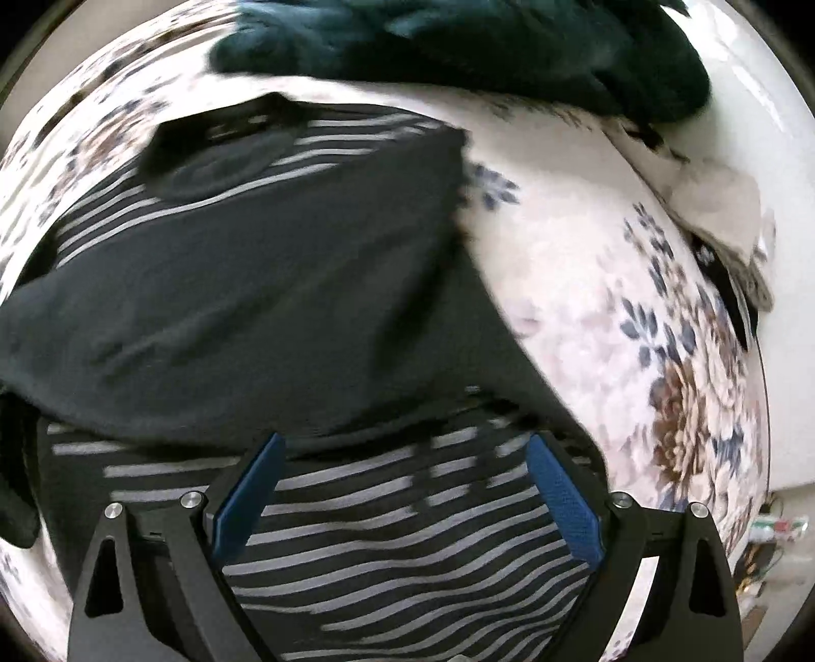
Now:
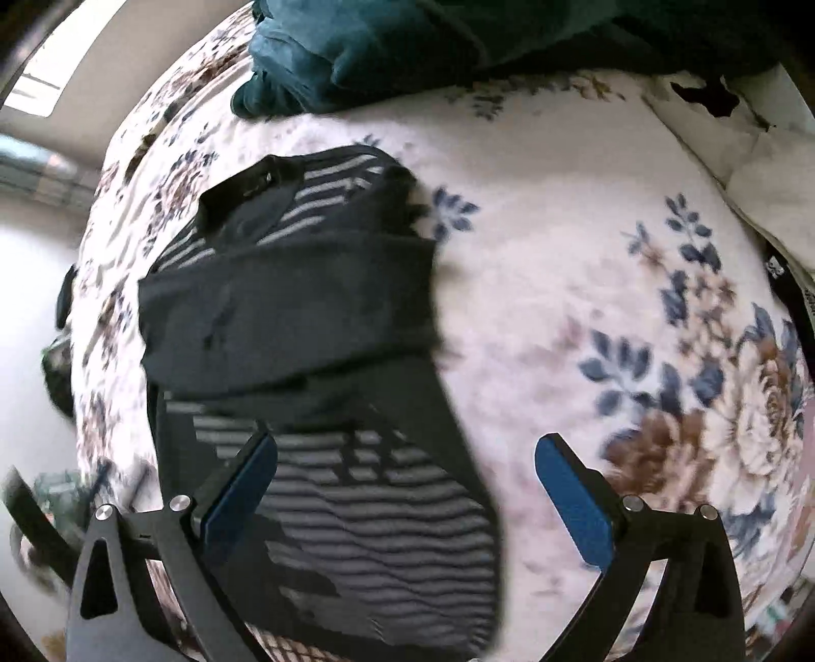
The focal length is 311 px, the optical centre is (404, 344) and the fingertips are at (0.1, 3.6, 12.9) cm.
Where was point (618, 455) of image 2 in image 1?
[658, 400]
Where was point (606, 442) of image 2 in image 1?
[650, 390]
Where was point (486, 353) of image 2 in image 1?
[558, 318]
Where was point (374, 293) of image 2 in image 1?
[436, 250]
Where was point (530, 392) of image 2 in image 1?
[596, 351]
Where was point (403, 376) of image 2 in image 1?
[483, 347]
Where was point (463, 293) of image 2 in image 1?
[523, 260]
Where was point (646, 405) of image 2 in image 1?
[663, 357]
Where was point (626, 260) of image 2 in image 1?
[625, 245]
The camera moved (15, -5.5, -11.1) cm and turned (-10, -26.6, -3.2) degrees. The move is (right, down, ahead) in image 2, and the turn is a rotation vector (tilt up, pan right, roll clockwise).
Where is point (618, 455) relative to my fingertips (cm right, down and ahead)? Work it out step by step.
Match in image 1: (658, 400)
Lens distortion: too large to triangulate
Estimated depth ≈ 21.7 cm
Right of the camera ≈ 19.1 cm
Down from the camera ≈ 9.9 cm
Offset = (right, down, depth) − fingertips = (19.1, 9.9, 21.7) − (0.1, 3.6, 12.9) = (19.0, 6.3, 8.8) cm
Would closing now pinch that exact spot? no
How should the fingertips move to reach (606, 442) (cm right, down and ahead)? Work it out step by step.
Match in image 1: (650, 390)
Lens distortion: too large to triangulate
Estimated depth ≈ 22.2 cm
Right of the camera ≈ 17.8 cm
Down from the camera ≈ 8.7 cm
Offset = (right, down, depth) − fingertips = (17.8, 8.7, 22.2) − (0.1, 3.6, 12.9) = (17.7, 5.1, 9.3) cm
Would closing now pinch that exact spot? no
